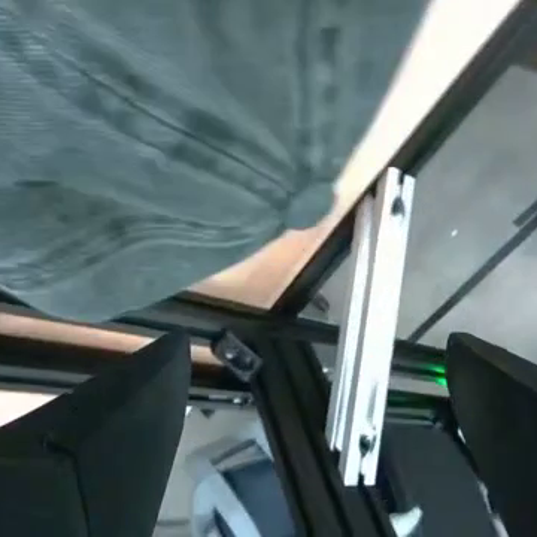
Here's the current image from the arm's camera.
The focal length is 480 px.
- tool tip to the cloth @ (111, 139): 6 cm.
